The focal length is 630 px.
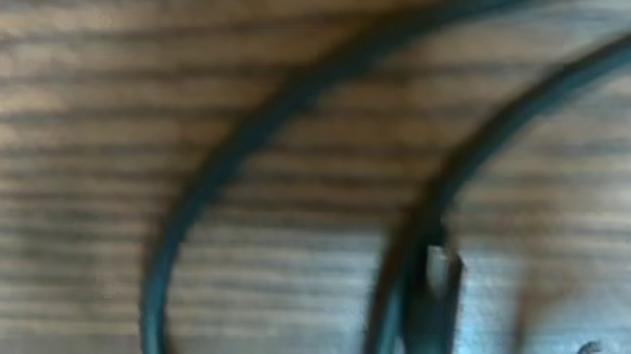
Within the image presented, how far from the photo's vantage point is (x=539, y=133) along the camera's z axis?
8.7 centimetres

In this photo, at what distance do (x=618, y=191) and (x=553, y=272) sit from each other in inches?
0.61

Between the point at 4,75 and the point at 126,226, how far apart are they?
2.9cm

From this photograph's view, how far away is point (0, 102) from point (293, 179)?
46 millimetres

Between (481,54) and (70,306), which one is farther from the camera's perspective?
(70,306)

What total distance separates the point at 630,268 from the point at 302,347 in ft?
0.175

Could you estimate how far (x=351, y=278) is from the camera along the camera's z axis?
99 mm

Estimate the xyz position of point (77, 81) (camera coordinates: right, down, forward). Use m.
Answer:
(-0.035, -0.014, 0.092)

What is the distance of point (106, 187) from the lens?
3.87 inches

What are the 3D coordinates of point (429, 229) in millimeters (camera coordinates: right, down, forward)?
(17, 8, 95)

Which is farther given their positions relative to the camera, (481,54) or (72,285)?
(72,285)

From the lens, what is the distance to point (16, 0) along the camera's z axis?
89 mm

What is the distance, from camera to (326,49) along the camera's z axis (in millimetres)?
86

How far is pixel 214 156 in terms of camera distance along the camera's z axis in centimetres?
9.4

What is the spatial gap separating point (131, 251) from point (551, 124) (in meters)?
0.068

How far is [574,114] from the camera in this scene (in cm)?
8.6

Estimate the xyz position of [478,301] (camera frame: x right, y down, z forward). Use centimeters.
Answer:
(2.6, 2.0, 9.9)

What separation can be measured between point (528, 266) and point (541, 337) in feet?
0.044

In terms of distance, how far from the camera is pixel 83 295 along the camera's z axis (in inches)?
4.21

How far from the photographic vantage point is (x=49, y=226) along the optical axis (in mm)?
102
